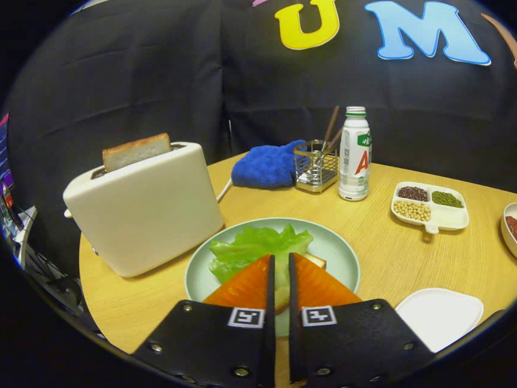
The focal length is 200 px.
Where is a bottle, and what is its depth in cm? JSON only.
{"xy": [354, 155], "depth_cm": 34.2}
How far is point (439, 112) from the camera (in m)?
0.376
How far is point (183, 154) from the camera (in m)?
0.239
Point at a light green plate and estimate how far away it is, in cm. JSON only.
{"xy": [341, 254], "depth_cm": 21.8}
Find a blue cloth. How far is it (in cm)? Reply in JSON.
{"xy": [266, 165], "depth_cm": 47.8}
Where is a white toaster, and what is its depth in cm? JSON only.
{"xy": [145, 209], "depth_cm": 20.6}
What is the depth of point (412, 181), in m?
0.427
